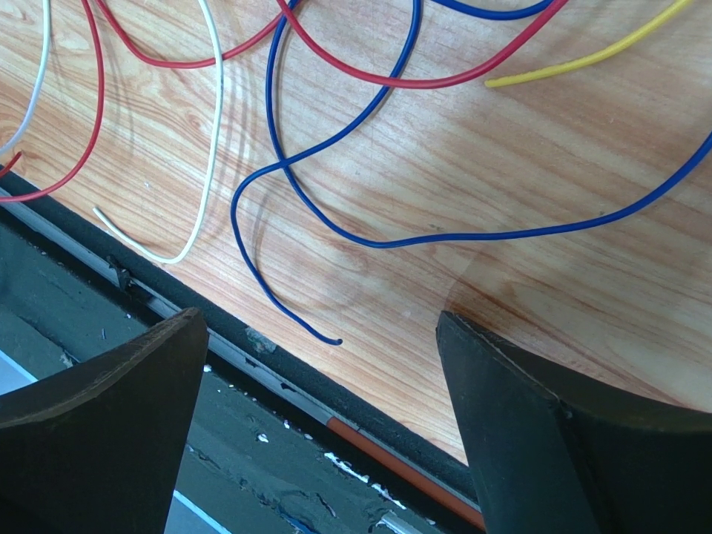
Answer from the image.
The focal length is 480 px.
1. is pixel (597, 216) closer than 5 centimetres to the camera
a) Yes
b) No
b
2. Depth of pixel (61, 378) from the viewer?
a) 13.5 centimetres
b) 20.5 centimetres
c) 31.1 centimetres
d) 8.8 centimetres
d
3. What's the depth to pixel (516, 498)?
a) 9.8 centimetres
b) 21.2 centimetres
a
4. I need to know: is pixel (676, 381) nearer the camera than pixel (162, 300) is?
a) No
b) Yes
b
